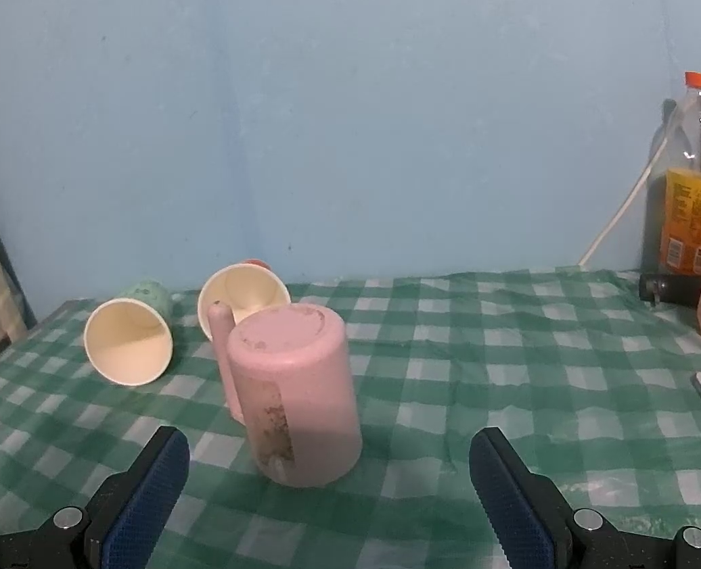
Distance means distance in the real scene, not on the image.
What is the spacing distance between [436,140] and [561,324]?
24.5 centimetres

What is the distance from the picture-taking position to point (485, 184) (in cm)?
46.9

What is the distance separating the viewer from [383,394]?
313 millimetres

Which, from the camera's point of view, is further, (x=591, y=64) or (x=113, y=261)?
(x=113, y=261)

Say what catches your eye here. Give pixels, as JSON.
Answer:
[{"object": "yellow bottle", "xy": [689, 184]}]

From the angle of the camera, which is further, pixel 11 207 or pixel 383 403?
pixel 11 207

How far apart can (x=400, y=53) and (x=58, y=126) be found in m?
0.496

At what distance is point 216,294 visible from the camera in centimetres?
38.3

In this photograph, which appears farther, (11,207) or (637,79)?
(11,207)

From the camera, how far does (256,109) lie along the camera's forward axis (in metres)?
0.463

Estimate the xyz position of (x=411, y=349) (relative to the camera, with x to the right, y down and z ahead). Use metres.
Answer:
(0.055, 0.058, 0.369)

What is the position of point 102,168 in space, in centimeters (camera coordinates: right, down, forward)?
(-35.2, -17.6, 51.0)

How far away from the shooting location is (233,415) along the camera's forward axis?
30.0cm

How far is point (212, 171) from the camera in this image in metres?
0.500

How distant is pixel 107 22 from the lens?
1.374 ft

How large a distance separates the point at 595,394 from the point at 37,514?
1.411 ft

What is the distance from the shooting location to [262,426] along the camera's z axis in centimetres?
21.9

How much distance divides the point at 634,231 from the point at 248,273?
0.480 metres
